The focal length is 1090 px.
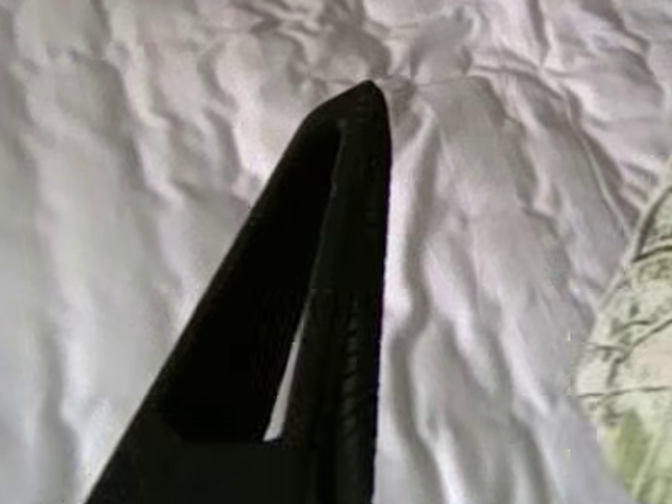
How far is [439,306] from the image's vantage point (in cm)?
67.6

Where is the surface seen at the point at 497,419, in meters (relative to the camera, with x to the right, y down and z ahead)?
(0.097, 0.098, 0.637)

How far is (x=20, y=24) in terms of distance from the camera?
79.3cm

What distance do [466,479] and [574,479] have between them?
2.47 inches

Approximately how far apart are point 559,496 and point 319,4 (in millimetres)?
408

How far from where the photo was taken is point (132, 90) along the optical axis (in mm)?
763

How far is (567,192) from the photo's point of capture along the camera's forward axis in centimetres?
71.9

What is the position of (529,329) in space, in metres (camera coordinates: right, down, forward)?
(0.122, 0.048, 0.667)

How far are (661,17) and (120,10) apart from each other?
1.331 feet

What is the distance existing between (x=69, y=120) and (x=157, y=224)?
0.104 meters

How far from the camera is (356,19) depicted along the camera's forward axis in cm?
80.5

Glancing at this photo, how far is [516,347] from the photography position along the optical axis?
2.170 feet

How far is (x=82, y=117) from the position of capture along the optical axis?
0.751 metres

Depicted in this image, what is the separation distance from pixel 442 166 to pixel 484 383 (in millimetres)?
160

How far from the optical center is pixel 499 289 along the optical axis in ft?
2.233

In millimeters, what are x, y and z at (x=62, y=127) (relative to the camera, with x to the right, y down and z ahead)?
(-178, -85, 748)

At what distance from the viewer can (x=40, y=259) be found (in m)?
0.695
